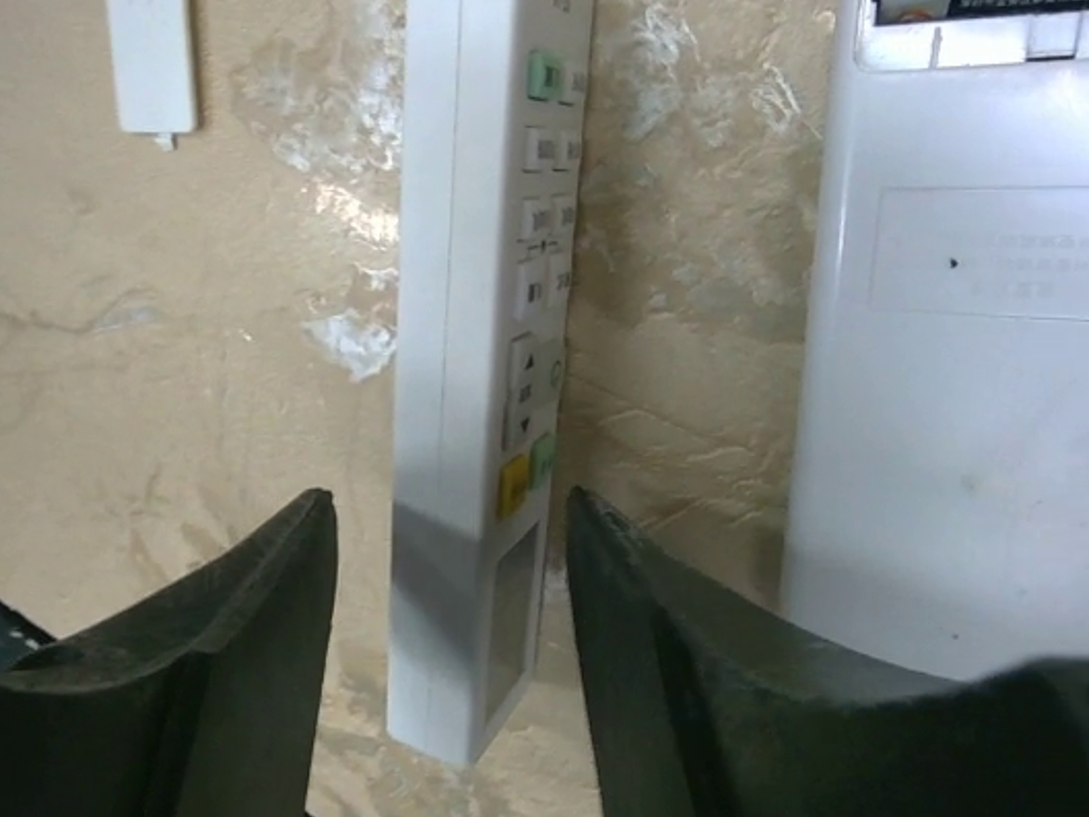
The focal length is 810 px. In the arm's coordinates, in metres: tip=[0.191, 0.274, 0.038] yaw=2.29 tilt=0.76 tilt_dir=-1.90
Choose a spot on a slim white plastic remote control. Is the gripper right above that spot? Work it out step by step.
Slim white plastic remote control: pixel (498, 21)
Spot straight below the gripper: (450, 508)
Offset right in the image: about 0.012 m
Offset up in the image: about 0.079 m
Image right, in the arm's axes = (cos(yaw), sin(yaw)) = (cos(2.29), sin(2.29)) = (-0.659, 0.752)
Image up, in the arm's axes = (-sin(yaw), cos(yaw)) = (-0.752, -0.659)
Move = offset right * image right + offset up * image up = 0.012 * (-0.659, 0.752) + 0.079 * (-0.752, -0.659) = (-0.067, -0.043) m
Target = tip + move = (0.191, 0.274) + (-0.067, -0.043) = (0.124, 0.231) m
Distance to move = sqrt((-0.067)^2 + (-0.043)^2) = 0.080 m
Lined up (within 0.02 m)? 0.080 >= 0.02, so no
